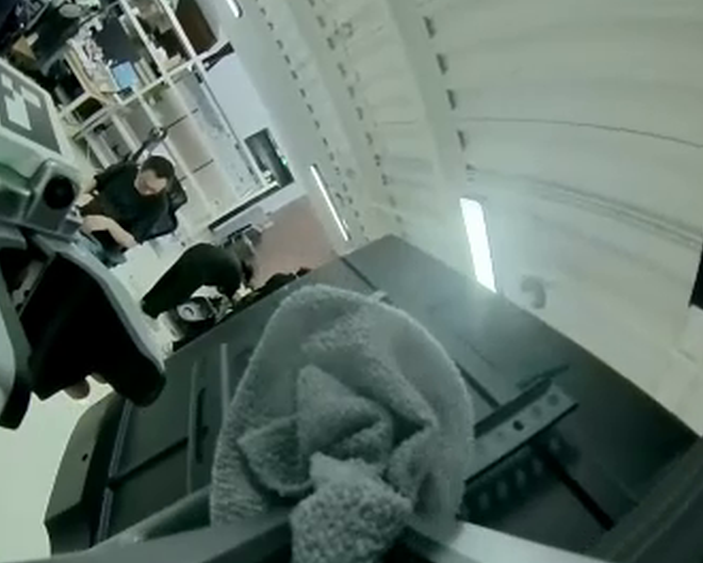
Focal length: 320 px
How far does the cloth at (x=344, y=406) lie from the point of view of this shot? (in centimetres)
approximately 10.0 centimetres
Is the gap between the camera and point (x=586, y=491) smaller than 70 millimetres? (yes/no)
no
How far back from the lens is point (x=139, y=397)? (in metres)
approximately 0.134 metres
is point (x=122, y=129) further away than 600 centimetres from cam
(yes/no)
no
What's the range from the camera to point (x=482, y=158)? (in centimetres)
approximately 199.9 centimetres
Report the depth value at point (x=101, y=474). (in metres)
approximately 0.322 metres
